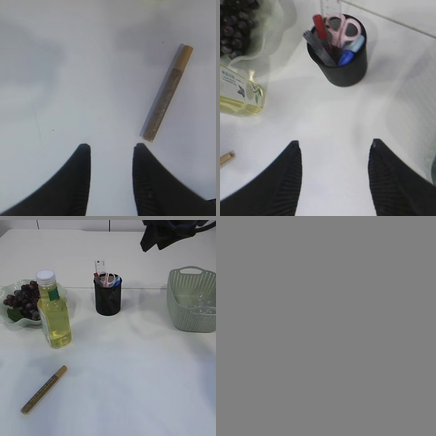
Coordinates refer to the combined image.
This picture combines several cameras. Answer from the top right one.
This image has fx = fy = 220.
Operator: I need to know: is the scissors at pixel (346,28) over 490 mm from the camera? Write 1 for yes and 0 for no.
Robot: 0
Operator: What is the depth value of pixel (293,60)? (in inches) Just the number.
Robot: 16.7
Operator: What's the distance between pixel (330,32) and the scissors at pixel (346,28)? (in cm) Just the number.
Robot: 2.4
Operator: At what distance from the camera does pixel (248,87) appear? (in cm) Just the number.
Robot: 37.2
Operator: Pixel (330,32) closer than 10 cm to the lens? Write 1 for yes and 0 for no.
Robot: 0
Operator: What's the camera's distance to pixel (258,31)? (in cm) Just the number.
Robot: 45.6
